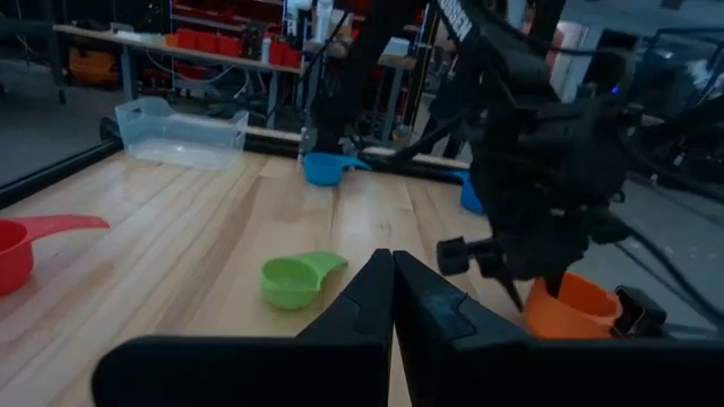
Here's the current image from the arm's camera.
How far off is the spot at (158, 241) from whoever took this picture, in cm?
42.5 cm.
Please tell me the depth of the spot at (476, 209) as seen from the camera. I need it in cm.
66.9 cm.
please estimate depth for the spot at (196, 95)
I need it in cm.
371.7 cm.
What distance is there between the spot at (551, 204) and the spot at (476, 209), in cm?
36.0 cm.
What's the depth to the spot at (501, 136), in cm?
32.5 cm.
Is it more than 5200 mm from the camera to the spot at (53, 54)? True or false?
False.
